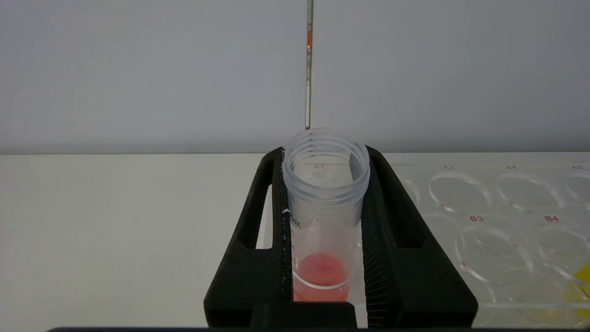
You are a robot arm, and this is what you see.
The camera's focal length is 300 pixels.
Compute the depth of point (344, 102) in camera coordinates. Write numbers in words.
two hundred sixty-seven millimetres
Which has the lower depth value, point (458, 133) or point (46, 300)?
point (46, 300)
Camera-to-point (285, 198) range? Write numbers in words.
one hundred two millimetres
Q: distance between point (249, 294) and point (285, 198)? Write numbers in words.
thirty-nine millimetres
